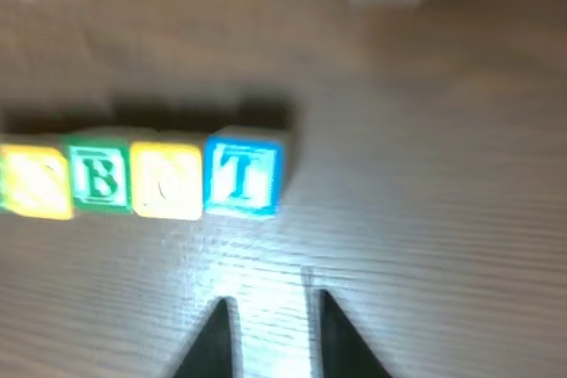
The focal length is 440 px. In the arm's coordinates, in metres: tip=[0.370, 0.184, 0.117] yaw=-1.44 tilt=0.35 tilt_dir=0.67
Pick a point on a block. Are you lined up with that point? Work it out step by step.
Block: pixel (167, 161)
Spot straight below the gripper: (311, 210)
Offset right in the image ≈ -0.061 m
Offset up in the image ≈ 0.026 m
Image right, in the arm's axes = (cos(yaw), sin(yaw)) = (cos(-1.44), sin(-1.44)) = (0.130, -0.991)
Image up, in the arm's axes = (-sin(yaw), cos(yaw)) = (0.991, 0.130)
Move = offset right * image right + offset up * image up = -0.061 * (0.130, -0.991) + 0.026 * (0.991, 0.130) = (0.018, 0.064) m
Target = tip + move = (0.370, 0.184) + (0.018, 0.064) = (0.388, 0.248) m
Length of the move = sqrt(0.018^2 + 0.064^2) = 0.066 m
Lined up (within 0.02 m)? 0.066 >= 0.02, so no
